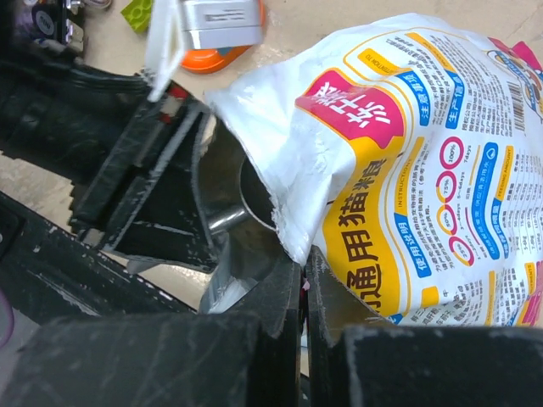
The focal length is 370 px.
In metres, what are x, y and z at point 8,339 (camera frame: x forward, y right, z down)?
(0.472, -0.316, 0.165)

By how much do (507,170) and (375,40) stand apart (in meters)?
0.109

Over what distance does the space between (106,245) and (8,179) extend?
382mm

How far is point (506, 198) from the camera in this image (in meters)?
0.205

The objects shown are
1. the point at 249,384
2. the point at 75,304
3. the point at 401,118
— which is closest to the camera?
the point at 249,384

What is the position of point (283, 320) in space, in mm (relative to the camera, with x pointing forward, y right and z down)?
(76, 3, 24)

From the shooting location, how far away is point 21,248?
48.1cm

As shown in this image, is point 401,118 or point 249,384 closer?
point 249,384

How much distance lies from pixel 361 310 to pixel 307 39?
410 mm

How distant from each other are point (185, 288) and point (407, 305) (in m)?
0.322

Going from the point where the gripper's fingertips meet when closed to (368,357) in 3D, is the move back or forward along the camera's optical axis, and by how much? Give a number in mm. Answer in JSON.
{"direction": "back", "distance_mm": 116}

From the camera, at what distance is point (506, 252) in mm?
202

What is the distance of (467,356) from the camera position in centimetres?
3.0

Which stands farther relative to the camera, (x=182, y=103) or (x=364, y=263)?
(x=182, y=103)

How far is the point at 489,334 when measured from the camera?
1.23 inches

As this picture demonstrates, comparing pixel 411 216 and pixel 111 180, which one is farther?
pixel 111 180

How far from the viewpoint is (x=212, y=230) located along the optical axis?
25.0 cm

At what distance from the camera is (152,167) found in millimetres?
207

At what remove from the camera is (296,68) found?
0.620ft

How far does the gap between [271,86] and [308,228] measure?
0.292ft

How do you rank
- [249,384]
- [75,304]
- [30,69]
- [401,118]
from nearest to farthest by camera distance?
[249,384] → [401,118] → [30,69] → [75,304]

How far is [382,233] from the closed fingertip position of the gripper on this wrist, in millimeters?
44

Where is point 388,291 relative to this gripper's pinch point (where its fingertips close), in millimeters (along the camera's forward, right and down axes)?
(12, 39, 11)

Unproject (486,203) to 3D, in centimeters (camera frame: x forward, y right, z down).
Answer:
(19.7, 12.2, 0.0)

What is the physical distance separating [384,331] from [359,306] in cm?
5.4

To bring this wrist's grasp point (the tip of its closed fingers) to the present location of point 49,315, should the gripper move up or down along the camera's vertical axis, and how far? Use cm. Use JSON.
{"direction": "down", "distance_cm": 10.6}

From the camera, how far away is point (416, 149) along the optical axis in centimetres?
16.8
